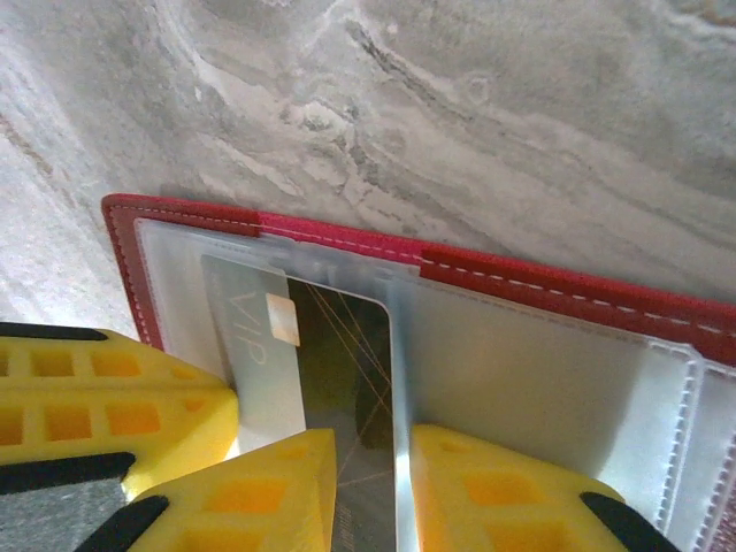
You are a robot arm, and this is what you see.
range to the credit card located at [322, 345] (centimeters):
9.3
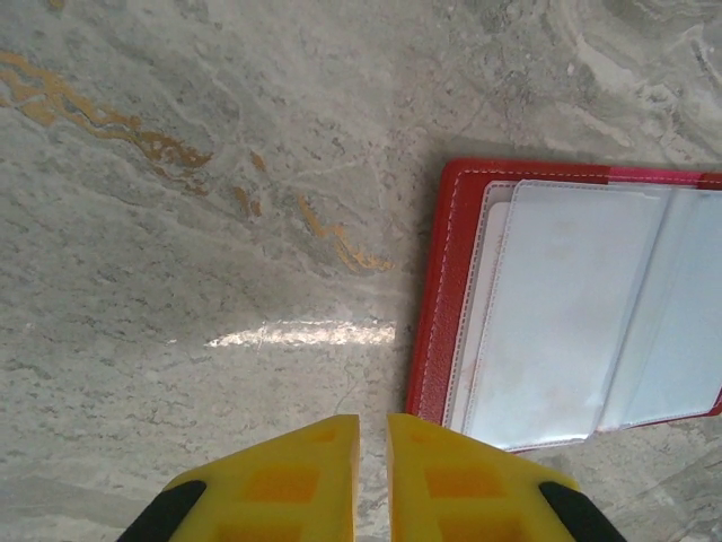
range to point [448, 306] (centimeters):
12.5
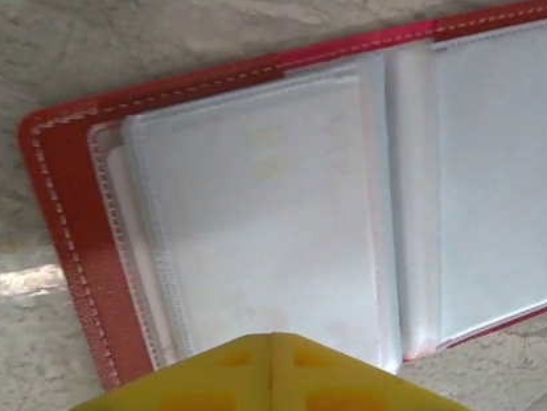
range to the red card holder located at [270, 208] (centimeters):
12.3
